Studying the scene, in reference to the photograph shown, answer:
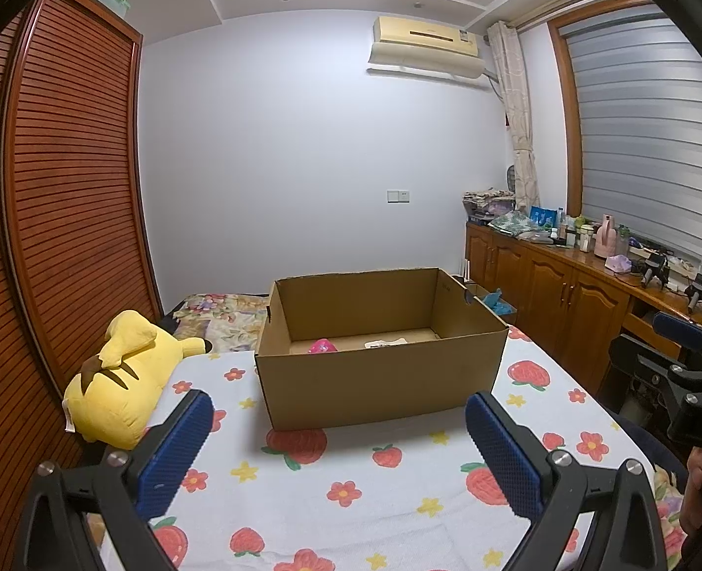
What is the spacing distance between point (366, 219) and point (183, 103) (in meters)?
1.627

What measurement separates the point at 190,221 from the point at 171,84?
1.093 m

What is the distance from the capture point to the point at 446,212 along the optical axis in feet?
7.336

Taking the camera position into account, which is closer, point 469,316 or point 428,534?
point 428,534

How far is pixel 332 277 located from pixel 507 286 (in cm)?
169.1

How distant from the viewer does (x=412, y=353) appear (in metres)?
0.316

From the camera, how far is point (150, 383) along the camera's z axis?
563 millimetres

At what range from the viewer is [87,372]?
0.429m

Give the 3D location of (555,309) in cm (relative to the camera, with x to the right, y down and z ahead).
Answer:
(111.6, 11.1, 137.2)

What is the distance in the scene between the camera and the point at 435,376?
0.336 m

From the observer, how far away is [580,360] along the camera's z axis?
1.177 meters

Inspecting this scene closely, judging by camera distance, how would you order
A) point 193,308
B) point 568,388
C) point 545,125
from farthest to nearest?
point 545,125
point 193,308
point 568,388

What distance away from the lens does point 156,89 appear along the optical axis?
153.8cm

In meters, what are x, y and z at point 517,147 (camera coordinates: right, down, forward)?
(1.196, -1.003, 1.780)

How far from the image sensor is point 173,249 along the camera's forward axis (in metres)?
1.994

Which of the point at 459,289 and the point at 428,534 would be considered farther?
the point at 459,289

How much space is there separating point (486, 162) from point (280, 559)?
2.590 metres

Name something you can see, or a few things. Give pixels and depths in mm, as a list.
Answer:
- rectangular cardboard box (378, 378): 323 mm
- white cloth (343, 476): 281 mm
- yellow plush toy (116, 383): 468 mm
